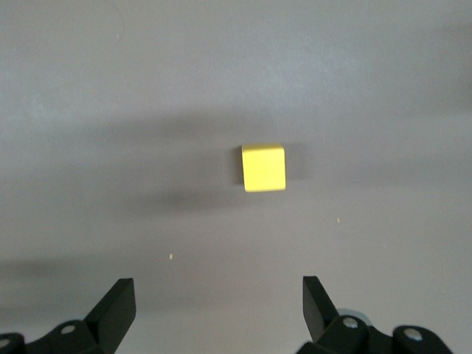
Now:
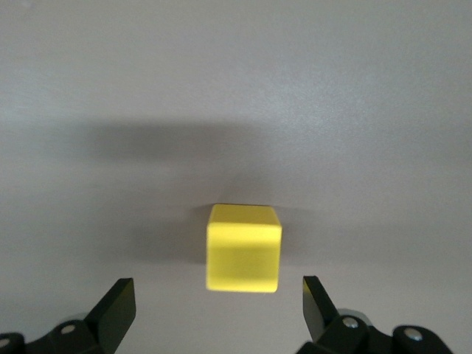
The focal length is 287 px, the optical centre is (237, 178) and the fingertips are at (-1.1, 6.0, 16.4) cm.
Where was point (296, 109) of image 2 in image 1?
[286, 79]
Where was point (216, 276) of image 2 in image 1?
[249, 183]
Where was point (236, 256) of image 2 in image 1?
[259, 168]
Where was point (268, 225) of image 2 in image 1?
[276, 148]
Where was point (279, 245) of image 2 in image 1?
[284, 159]
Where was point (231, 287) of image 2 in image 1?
[259, 188]
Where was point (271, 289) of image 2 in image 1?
[282, 187]
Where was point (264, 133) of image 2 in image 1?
[268, 96]
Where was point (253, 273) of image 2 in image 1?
[270, 178]
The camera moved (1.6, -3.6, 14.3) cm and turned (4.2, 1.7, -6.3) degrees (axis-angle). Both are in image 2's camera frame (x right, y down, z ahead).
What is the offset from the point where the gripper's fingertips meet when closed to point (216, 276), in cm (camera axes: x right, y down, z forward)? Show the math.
Same point in image 1: (249, 183)
Lens distortion: small
Without the rotation = (249, 183) rotated by (-4.2, -1.7, 6.3) degrees = (239, 205)
Parallax in y = 205 - 276 = -71 px
Pixels from centre = 205 - 178 = 27 px
Depth = (focal length * move down - pixels from centre * move ahead) / parallax = (287 * (-3.6) - 27 * 14.3) / (-71) = (-1033.2 - 386.1) / (-71) = -1419.3 / (-71) = 20.0 cm
Right of the camera = (x - centre x) * depth / focal length = (216 - 237) * 20.0 / 287 = -1.5 cm
Down from the camera = (y - centre y) * depth / focal length = (276 - 178) * 20.0 / 287 = 6.8 cm
From the fingertips = (right, down, depth) - fingertips = (-1.5, 6.8, 20.0) - (-1.1, 6.0, 16.4) = (-0.4, 0.8, 3.6) cm
Between the fingers? no
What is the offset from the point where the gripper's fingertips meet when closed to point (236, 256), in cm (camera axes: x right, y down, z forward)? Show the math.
Same point in image 1: (259, 168)
Lens distortion: small
Without the rotation = (259, 168) rotated by (-4.2, -1.7, 6.3) degrees = (250, 191)
Parallax in y = 191 - 256 = -65 px
Pixels from centre = 191 - 178 = 13 px
Depth = (focal length * move down - pixels from centre * move ahead) / parallax = (287 * (-3.6) - 13 * 14.3) / (-65) = (-1033.2 - 185.9) / (-65) = -1219.1 / (-65) = 18.8 cm
Right of the camera = (x - centre x) * depth / focal length = (236 - 237) * 18.8 / 287 = -0.1 cm
Down from the camera = (y - centre y) * depth / focal length = (256 - 178) * 18.8 / 287 = 5.1 cm
From the fingertips = (right, down, depth) - fingertips = (-0.1, 5.1, 18.8) - (-1.1, 6.0, 16.4) = (1.0, -0.9, 2.4) cm
Between the fingers? no
